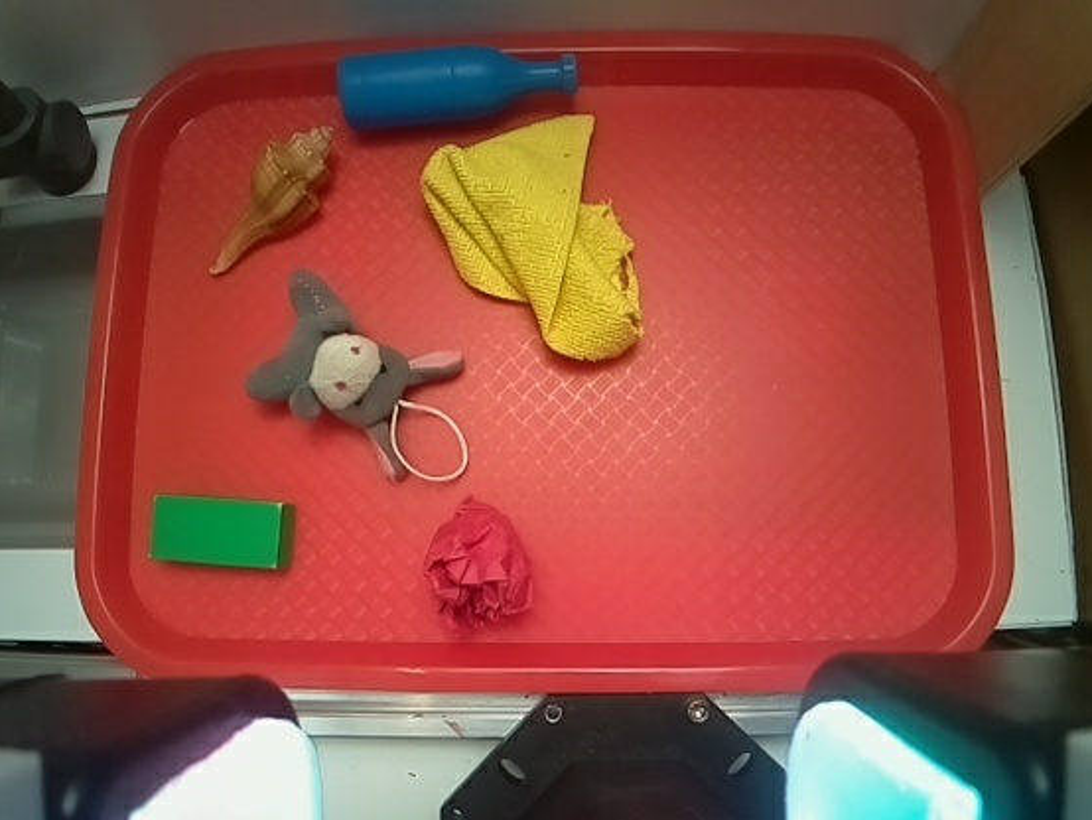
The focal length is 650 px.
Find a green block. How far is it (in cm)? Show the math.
Position in the image: (221, 533)
Edge pixels: (220, 566), (224, 499)
Span in pixels = sqrt((224 - 220)^2 + (566 - 499)^2) = 67 px
Real span: about 3.1 cm
Distance = focal length * real span / span in pixels = 650 * 3.1 / 67 = 30.1 cm
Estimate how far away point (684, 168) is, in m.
0.324
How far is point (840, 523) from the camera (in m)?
0.308
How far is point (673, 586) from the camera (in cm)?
30.4
